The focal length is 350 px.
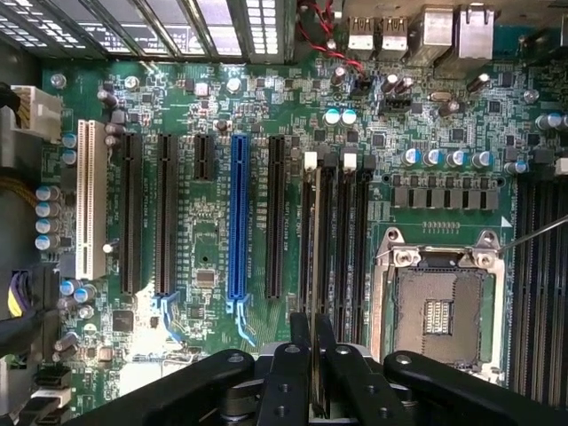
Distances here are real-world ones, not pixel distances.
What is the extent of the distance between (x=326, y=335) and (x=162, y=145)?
13.2 centimetres

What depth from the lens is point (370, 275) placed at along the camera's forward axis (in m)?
0.201

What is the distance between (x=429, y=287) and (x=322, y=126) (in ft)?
0.365

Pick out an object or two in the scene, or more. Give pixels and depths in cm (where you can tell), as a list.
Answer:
- ram (316, 266)
- motherboard (222, 114): 20.0 cm

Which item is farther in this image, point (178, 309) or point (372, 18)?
point (178, 309)

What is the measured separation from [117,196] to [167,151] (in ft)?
0.136

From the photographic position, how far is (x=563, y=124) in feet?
0.635

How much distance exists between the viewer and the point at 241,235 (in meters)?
0.192

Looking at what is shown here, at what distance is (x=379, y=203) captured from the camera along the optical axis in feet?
0.658

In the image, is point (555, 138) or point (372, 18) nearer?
point (372, 18)

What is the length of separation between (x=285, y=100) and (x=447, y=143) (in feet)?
0.317

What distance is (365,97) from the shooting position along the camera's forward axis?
7.84 inches

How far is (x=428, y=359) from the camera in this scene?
0.101 m

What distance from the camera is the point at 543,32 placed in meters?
0.186

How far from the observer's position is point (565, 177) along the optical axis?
18.5 cm

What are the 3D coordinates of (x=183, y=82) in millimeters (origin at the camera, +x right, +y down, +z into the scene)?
(-57, -77, 199)

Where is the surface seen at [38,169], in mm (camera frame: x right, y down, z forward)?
(-140, -27, 198)
